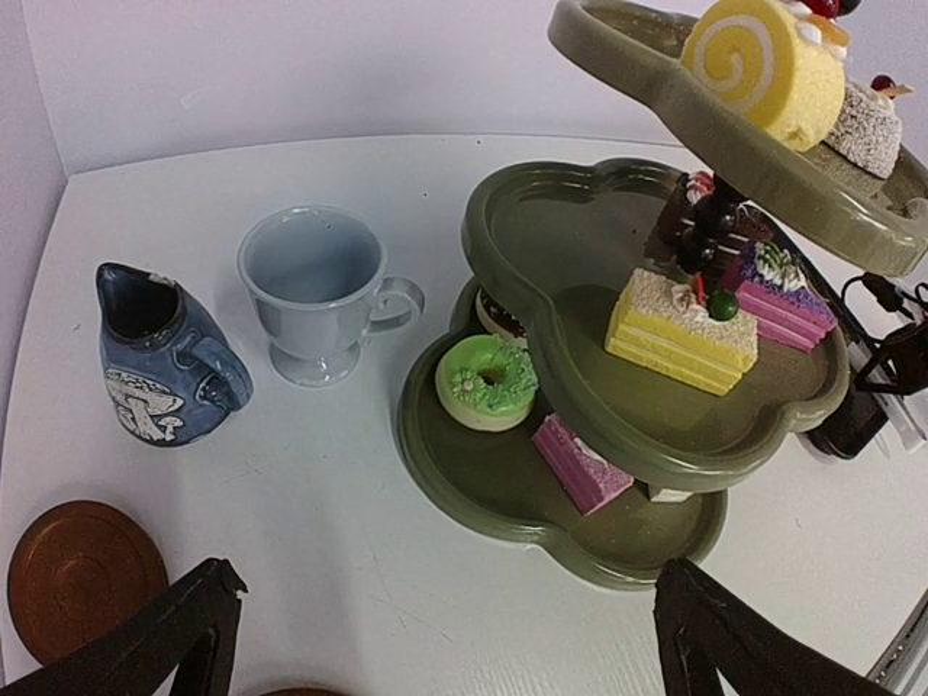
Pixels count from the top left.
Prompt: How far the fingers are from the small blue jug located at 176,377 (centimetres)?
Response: Approximately 21.9 cm.

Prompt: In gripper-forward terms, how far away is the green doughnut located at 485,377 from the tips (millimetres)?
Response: Approximately 230 mm.

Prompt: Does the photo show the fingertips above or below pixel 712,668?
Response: Above.

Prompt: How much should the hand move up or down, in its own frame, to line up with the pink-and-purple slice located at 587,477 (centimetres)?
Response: 11.1 cm down.

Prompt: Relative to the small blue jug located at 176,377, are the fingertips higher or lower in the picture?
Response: Lower.

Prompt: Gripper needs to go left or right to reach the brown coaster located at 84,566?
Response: Left.

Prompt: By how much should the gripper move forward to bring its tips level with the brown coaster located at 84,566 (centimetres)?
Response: Approximately 7.3 cm.

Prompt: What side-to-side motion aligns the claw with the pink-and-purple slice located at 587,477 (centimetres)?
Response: 8.4 cm right.

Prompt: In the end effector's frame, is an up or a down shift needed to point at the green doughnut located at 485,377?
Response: Down.

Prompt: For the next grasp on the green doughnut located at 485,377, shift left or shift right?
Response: Right.

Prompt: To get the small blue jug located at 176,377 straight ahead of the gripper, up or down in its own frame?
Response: Down.

